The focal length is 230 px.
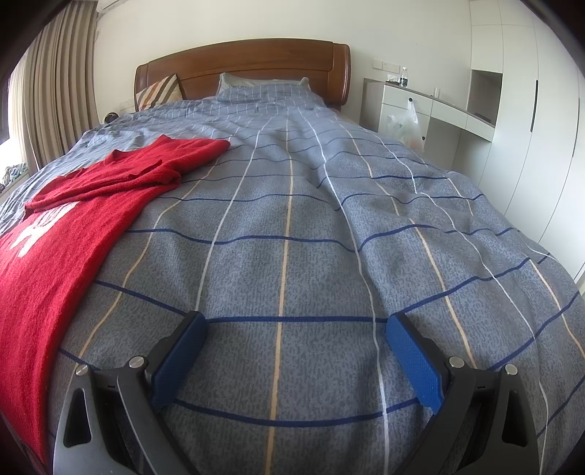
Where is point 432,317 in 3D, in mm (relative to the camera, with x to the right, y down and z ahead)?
(66, 32, 91)

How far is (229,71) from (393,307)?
181.2 cm

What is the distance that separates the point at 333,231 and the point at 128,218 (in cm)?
15.3

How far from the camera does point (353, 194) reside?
0.178 metres

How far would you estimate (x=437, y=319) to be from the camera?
89 mm

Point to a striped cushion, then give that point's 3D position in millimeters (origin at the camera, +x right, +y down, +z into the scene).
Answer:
(161, 91), at (-1023, -1226, 1169)

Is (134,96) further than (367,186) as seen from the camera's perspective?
Yes

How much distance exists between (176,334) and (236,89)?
4.999 feet

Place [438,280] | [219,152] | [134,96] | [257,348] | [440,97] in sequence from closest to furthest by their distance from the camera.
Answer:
[257,348] → [438,280] → [219,152] → [134,96] → [440,97]

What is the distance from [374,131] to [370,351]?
1639 millimetres

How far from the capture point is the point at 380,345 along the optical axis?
9.0 cm

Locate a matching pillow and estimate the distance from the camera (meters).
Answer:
(263,88), 1.133 meters

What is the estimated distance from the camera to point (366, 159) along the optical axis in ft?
0.776

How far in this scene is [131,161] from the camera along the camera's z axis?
277 mm

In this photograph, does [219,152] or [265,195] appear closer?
[265,195]

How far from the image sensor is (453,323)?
3.31 inches

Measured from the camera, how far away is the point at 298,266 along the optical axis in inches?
4.71

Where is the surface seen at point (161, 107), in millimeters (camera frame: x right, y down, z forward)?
(-816, -883, 987)

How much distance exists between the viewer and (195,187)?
0.635 feet

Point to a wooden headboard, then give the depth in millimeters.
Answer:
[256, 66], 1196 millimeters
